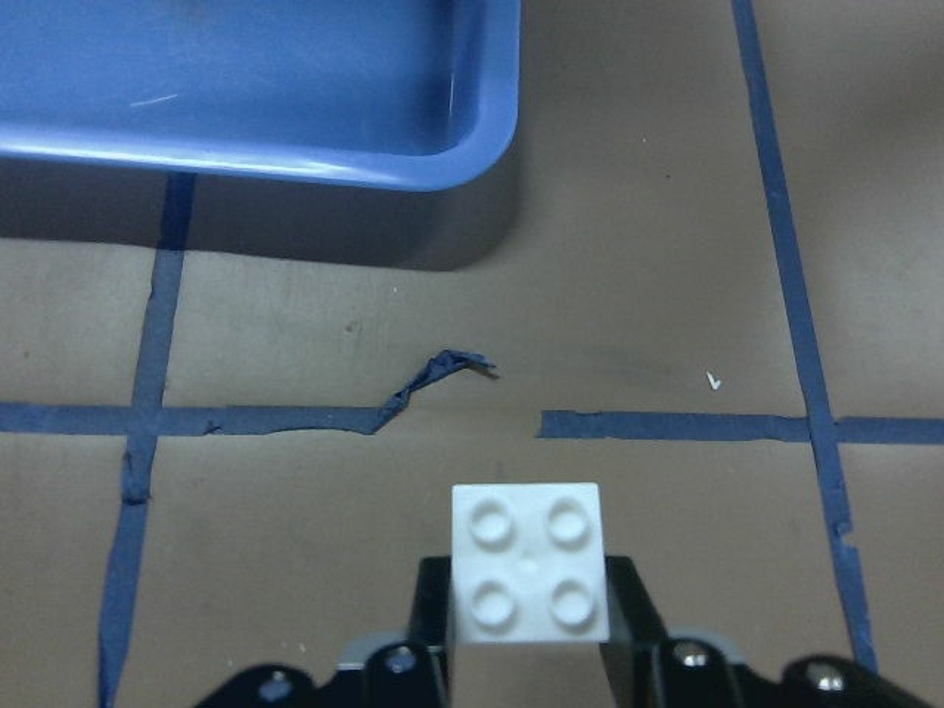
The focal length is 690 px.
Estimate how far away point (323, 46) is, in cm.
29.0
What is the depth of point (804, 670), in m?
0.11
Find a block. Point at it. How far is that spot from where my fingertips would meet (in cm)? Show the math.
Where the fingertips would meet: pixel (525, 601), depth ≈ 16.0 cm
Block: pixel (528, 571), depth ≈ 14.3 cm
Ahead = object depth - fingertip depth = 14.3 - 16.0 = -1.7 cm
Right of the fingertips ≈ -0.1 cm
Down from the fingertips ≈ -1.2 cm
Total distance = √(ahead² + right² + down²) = √((-1.7)² + (-0.1)² + (-1.2)²) = 2.1 cm
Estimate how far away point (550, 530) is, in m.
0.14
